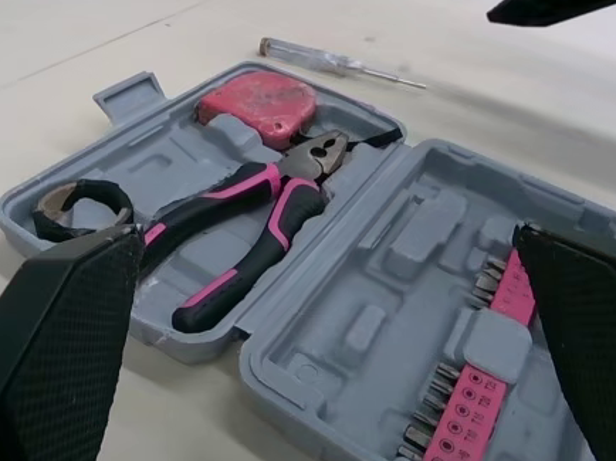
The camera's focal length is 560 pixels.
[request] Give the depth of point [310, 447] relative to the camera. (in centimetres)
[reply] 18.7 centimetres.
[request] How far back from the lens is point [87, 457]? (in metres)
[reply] 0.078 metres.
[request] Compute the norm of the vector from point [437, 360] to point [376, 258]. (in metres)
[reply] 0.054 metres.
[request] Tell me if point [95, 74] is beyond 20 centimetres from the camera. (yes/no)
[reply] Yes.
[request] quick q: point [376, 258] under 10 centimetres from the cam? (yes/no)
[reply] No.
